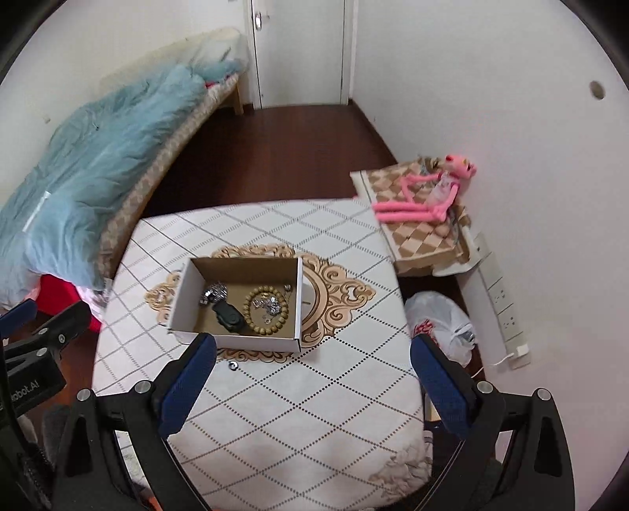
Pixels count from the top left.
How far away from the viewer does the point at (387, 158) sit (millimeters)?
Roughly 1385 mm.
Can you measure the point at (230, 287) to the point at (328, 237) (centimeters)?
Estimated: 20.1 cm.
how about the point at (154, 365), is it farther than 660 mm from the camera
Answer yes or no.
No.
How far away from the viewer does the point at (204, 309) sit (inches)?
Approximately 14.5 in.
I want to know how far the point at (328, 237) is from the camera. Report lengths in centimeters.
About 45.4 cm.
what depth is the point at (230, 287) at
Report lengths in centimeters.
39.1 cm, roughly.
